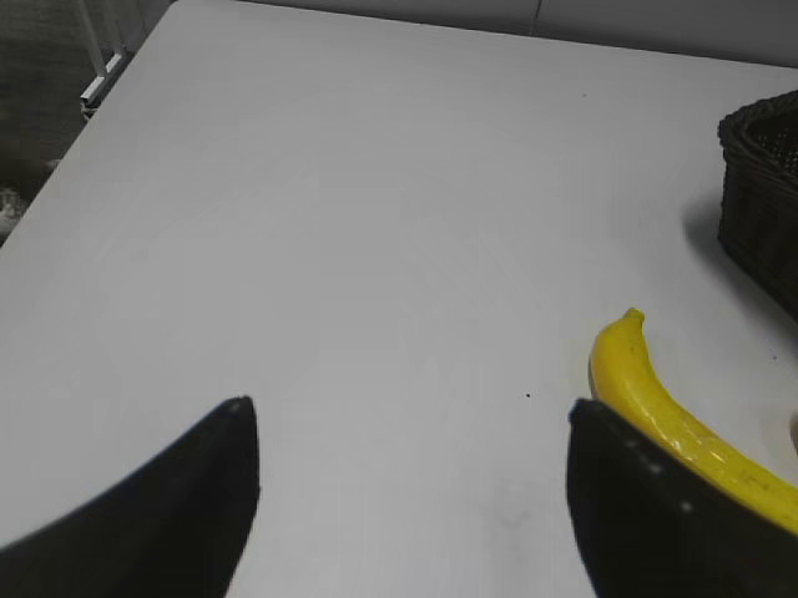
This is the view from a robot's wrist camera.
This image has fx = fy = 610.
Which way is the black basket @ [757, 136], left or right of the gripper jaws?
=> right
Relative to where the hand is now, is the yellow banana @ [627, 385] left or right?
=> right
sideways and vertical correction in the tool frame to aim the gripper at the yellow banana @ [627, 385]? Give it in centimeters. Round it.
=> 13 to the right / 12 down
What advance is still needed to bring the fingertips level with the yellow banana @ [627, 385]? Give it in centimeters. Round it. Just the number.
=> 22
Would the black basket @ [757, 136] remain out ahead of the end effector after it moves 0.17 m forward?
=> yes
